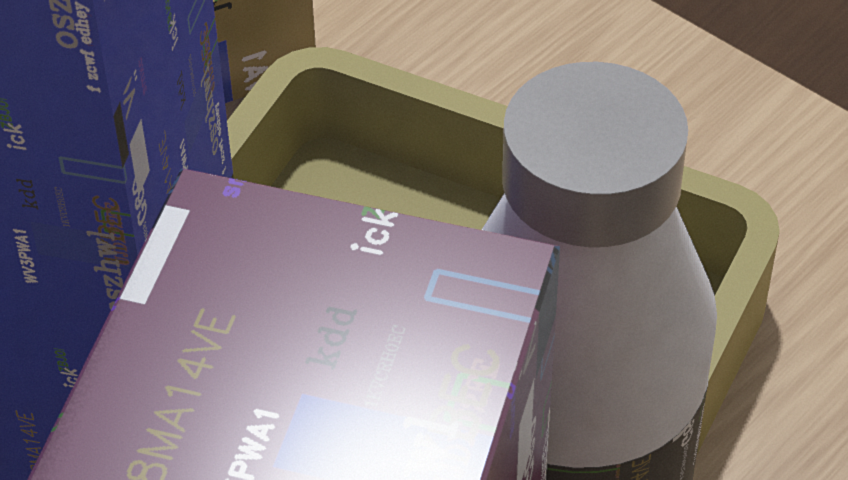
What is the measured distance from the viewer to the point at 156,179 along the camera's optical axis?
0.368m

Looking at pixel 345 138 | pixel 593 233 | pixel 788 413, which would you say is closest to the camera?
pixel 593 233

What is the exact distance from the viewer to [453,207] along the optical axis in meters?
0.525

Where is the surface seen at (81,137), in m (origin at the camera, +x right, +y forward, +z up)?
(-0.057, 0.343, 0.017)

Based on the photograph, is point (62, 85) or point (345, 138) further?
point (345, 138)

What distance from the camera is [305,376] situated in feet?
0.972

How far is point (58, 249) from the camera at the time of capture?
368mm

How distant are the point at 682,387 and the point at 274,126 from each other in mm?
190

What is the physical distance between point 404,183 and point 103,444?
9.80 inches

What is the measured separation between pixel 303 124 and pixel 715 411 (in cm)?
13.4

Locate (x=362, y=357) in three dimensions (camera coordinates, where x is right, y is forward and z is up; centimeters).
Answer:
(-0.9, 29.8, -1.7)

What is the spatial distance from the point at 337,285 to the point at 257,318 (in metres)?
0.013

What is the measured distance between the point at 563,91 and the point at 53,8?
0.275 ft

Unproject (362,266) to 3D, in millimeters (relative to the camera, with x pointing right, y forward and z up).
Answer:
(-9, 310, -4)

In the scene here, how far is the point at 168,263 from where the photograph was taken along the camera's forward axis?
0.310 metres

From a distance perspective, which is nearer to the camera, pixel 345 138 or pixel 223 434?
pixel 223 434

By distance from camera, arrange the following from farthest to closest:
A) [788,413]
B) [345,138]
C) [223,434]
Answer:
[345,138] > [788,413] > [223,434]

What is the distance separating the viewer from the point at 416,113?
518 mm

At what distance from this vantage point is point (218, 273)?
30.9 cm

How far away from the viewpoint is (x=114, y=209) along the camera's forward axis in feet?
1.167

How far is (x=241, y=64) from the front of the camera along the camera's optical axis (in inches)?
21.49

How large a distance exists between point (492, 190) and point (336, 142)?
1.77 inches
